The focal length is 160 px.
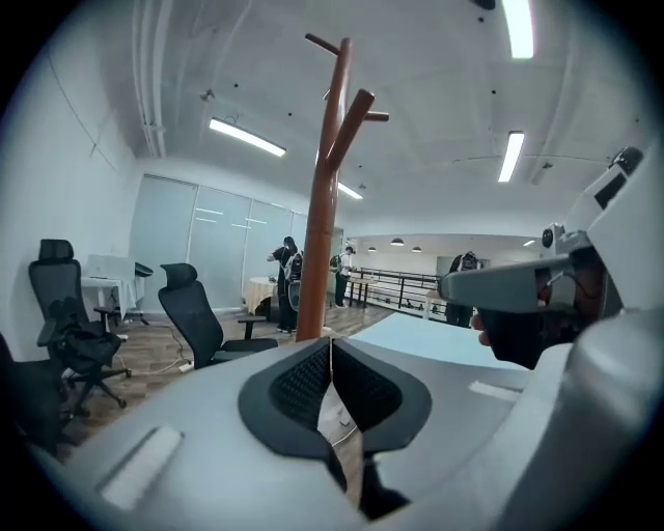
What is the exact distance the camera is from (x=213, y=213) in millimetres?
2451

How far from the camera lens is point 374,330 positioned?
1.039 meters

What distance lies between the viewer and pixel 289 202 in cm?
361.6

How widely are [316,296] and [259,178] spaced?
3707mm

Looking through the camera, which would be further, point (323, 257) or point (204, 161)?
point (204, 161)

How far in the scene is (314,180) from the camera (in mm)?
172

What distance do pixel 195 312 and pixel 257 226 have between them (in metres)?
2.587

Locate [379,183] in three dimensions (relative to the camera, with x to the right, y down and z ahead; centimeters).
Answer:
(143.6, -240.9, 430.4)

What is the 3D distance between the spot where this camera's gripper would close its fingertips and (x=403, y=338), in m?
1.036

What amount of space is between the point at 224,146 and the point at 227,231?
5.739 ft

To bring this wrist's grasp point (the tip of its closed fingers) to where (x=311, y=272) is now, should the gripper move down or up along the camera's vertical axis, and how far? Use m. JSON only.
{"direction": "up", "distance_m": 0.043}

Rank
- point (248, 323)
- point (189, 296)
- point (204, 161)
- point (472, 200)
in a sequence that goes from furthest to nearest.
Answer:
1. point (472, 200)
2. point (204, 161)
3. point (248, 323)
4. point (189, 296)

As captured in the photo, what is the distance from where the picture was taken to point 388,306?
13.767 ft

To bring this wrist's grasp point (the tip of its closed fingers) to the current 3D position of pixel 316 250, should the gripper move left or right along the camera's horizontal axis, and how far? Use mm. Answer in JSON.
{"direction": "left", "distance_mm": 24}

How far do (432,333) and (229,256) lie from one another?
3329 millimetres

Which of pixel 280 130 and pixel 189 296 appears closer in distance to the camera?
pixel 189 296

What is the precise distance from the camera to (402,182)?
3.920 metres

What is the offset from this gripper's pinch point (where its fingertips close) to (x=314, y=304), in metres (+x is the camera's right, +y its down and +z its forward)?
(-0.027, -0.006, 0.064)

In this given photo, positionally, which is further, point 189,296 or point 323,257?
point 189,296

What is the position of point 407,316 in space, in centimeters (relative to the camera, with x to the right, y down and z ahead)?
(72.2, 51.6, 136.4)

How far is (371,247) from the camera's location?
16.444 ft

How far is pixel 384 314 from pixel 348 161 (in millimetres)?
3954

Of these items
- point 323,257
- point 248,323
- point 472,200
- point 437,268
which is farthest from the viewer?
point 437,268

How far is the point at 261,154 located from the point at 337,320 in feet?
12.985

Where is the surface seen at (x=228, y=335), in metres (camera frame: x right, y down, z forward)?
(-1.505, 1.069, 1.935)

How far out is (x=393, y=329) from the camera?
41.81 inches

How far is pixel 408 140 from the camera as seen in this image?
2.454 metres
